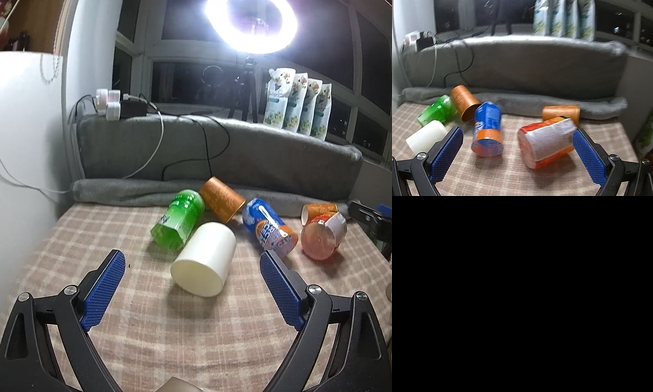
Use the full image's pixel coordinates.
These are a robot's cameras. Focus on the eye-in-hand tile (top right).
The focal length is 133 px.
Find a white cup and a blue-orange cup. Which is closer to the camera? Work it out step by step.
White cup: at (426, 137), depth ≈ 21.8 cm
Blue-orange cup: at (487, 130), depth ≈ 24.4 cm
Depths: 21.8 < 24.4
Closer: white cup
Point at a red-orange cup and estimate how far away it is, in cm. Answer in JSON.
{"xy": [547, 143], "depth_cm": 20.0}
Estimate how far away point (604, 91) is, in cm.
35.6
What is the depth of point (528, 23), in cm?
99.4
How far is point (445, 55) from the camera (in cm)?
37.9
